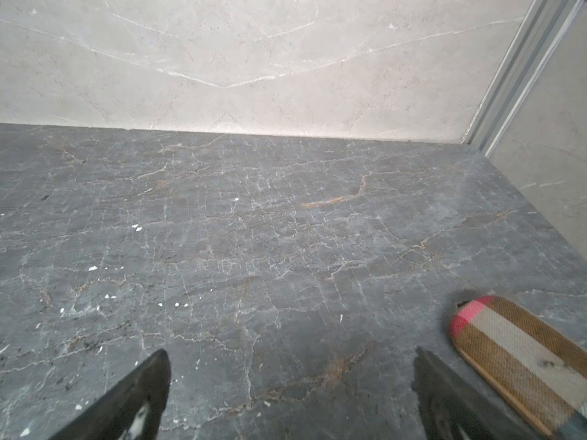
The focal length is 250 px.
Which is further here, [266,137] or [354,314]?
[266,137]

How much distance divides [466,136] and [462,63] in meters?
0.118

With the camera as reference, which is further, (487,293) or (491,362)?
(487,293)

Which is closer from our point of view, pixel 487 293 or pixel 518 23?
pixel 487 293

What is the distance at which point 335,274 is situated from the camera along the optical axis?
22.8 cm

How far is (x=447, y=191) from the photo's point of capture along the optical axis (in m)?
0.318

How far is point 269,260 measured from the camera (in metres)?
0.238

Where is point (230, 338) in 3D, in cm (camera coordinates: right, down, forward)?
(-4.7, 8.4, 18.8)

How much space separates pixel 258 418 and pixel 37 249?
10.01 inches

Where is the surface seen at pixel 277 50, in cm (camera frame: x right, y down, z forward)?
(-2.4, -23.5, 36.9)

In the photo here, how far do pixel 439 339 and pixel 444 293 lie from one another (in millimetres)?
42

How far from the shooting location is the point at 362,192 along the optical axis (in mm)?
312

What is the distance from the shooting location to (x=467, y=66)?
37.6 centimetres

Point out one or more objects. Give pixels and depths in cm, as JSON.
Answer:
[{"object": "plaid pouch", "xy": [528, 362], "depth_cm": 15.3}]

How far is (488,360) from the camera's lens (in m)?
0.163

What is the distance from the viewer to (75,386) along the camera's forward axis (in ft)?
0.539

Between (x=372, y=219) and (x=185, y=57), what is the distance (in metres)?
0.356

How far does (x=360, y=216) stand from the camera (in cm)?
28.2
